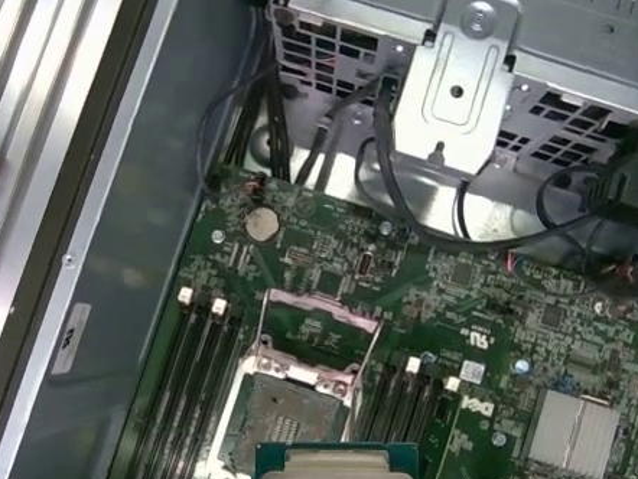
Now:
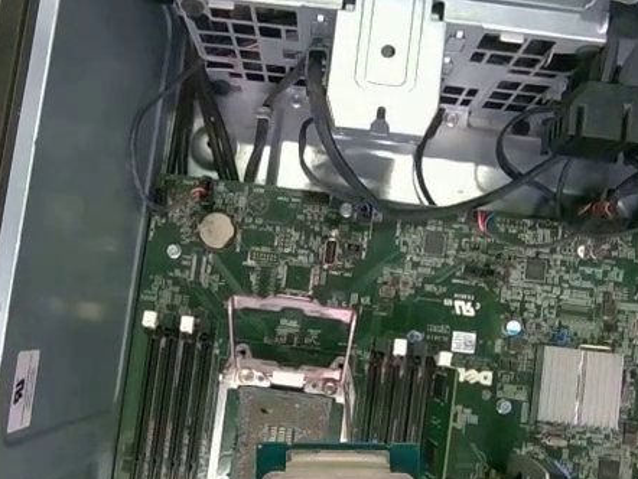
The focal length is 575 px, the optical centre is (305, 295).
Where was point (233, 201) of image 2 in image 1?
[282, 200]
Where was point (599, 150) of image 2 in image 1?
[634, 217]
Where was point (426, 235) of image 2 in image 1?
[456, 266]
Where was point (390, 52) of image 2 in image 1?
[458, 92]
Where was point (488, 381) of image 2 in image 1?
[488, 412]
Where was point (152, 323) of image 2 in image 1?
[186, 299]
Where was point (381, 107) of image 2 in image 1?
[441, 141]
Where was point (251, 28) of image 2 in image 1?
[333, 45]
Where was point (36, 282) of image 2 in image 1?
[104, 243]
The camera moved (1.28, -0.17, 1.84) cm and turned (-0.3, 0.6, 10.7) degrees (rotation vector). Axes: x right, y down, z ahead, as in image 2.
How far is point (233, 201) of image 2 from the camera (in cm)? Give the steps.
In image 1: (282, 200)
Lens distortion: small
With the camera's turn undone = (282, 200) rotated by (0.3, -0.6, -10.7) degrees = (258, 203)
Parallax in x = 258 - 233 = 25 px
Pixels from centre = 258 - 305 = -47 px
Depth = (focal length * move right - pixels from centre * move ahead) / parallax = (575 * 1.28 - (-47) * 1.84) / 25 = (736 - (-86.48)) / 25 = 822.48 / 25 = 32.9 cm
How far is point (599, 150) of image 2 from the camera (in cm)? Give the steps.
In image 1: (634, 217)
Lens distortion: small
With the camera's turn undone = (634, 217) rotated by (0.3, -0.6, -10.7) degrees = (606, 155)
Parallax in x = 606 - 599 = 7 px, too small to triangulate
Depth by eye: about 26.5 cm
